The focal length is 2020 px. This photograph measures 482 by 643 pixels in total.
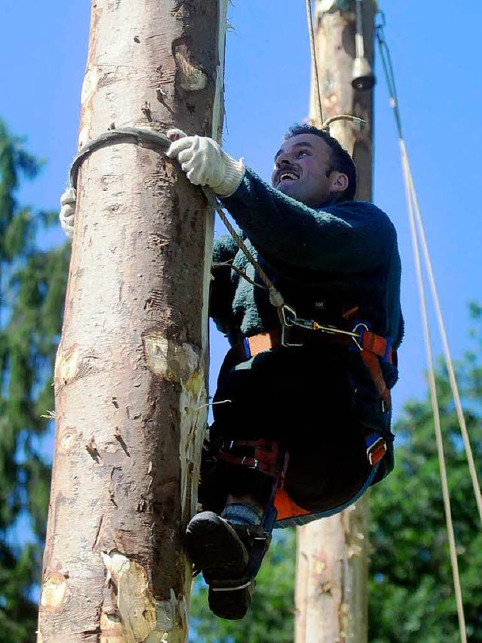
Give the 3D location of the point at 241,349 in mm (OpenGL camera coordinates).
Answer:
(2, -79, -5738)

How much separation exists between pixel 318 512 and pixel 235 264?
79 cm

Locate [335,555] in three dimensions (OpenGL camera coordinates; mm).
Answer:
(457, -1128, -9750)

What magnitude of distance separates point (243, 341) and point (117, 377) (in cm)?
171

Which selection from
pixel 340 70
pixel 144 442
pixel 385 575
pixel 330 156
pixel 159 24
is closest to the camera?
pixel 144 442

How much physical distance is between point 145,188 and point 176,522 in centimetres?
76

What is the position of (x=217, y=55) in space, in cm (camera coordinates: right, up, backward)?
(-6, 66, -501)

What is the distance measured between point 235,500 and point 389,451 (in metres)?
1.13

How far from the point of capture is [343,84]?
10734mm

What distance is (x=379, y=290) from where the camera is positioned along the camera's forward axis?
19.1ft

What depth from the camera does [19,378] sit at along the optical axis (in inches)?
945

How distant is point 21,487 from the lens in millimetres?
23391

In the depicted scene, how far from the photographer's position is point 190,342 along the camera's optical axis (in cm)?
432

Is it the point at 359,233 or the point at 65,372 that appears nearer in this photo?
the point at 65,372

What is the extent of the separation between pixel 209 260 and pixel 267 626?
2343 cm

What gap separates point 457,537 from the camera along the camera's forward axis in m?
28.8

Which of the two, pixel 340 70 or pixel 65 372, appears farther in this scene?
pixel 340 70

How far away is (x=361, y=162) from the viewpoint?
34.2 feet

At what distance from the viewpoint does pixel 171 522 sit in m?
4.04

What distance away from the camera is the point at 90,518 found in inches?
151

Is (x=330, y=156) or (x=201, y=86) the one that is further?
(x=330, y=156)

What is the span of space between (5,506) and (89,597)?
1968 centimetres

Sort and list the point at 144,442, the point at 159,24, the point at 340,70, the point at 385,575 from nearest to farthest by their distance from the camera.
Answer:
the point at 144,442
the point at 159,24
the point at 340,70
the point at 385,575
